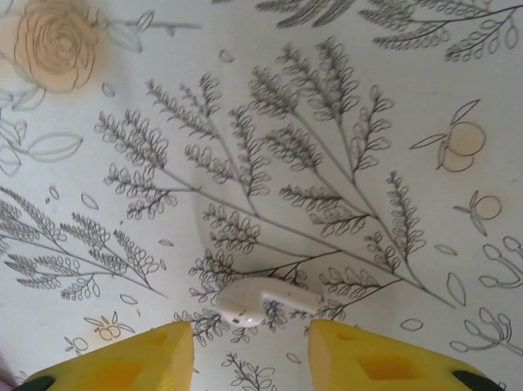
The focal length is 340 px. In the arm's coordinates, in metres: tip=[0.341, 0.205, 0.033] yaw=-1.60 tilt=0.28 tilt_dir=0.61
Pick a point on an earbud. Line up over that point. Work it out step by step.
Earbud: at (246, 296)
Spot straight below the gripper: (257, 316)
Gap right in the picture: about -0.004 m
Gap up in the picture: about 0.005 m
Picture right, in the arm's axes = (cos(yaw), sin(yaw)) = (cos(-1.60), sin(-1.60)) = (-0.029, -1.000)
Picture up, in the arm's axes = (-sin(yaw), cos(yaw)) = (1.000, -0.029)
Move = gap right * picture right + gap up * picture up = -0.004 * (-0.029, -1.000) + 0.005 * (1.000, -0.029) = (0.005, 0.004) m
Goal = tip + move = (0.341, 0.205) + (0.005, 0.004) = (0.346, 0.209) m
Distance to move = sqrt(0.005^2 + 0.004^2) = 0.006 m
Already lined up (within 0.02 m)? 0.006 < 0.02, so yes
